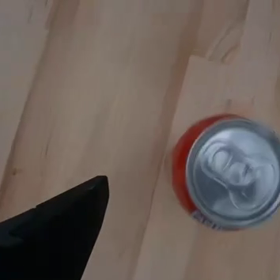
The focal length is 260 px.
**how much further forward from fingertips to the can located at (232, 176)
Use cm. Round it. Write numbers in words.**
two centimetres

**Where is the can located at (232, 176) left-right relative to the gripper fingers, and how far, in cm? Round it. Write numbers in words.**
right: two centimetres

